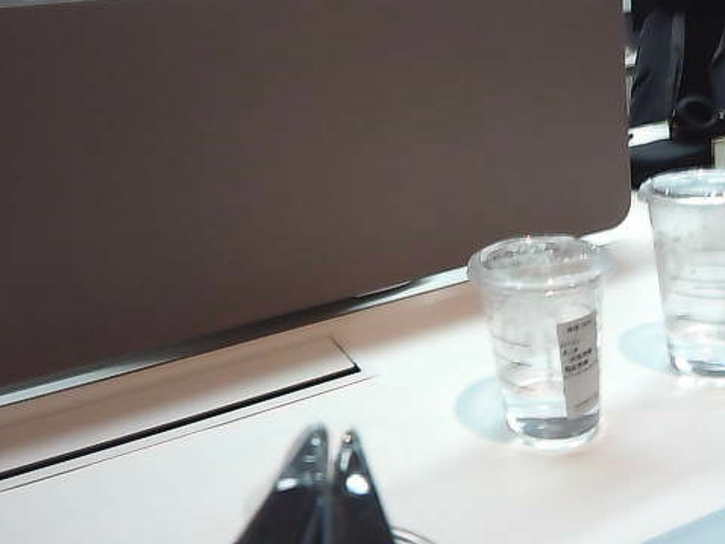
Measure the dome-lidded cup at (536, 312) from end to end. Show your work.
Actual size: about 14.0 cm
Endpoints: (536, 237), (536, 440)
Size in pixels = 440 - 237 = 203 px
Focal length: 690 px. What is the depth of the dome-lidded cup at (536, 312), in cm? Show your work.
Distance from the camera = focal length * actual size / size in pixels = 690 * 14.0 / 203 = 47.6 cm
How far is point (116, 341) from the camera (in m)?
0.687
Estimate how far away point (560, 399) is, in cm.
46.2
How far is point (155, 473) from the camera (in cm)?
51.7
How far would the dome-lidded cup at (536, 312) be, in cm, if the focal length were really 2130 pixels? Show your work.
Distance from the camera = focal length * actual size / size in pixels = 2130 * 14.0 / 203 = 146.9 cm
